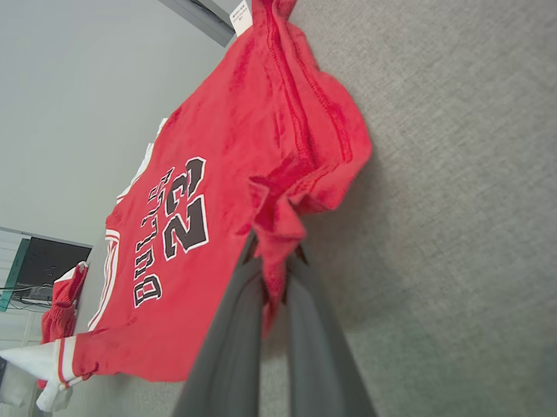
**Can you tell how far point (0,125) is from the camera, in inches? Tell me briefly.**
Along the camera's viewing axis, point (0,125) is 26.7in out.

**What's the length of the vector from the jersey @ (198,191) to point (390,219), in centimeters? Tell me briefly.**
Point (390,219) lies at a distance from the jersey @ (198,191) of about 16.5cm.

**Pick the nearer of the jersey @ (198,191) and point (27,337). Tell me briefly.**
Of the jersey @ (198,191) and point (27,337), the camera is closer to the jersey @ (198,191).

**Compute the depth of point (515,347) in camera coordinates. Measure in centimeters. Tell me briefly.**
Point (515,347) sits 8.9cm from the camera.

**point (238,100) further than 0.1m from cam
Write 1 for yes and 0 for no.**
1

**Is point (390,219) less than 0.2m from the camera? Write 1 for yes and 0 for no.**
1

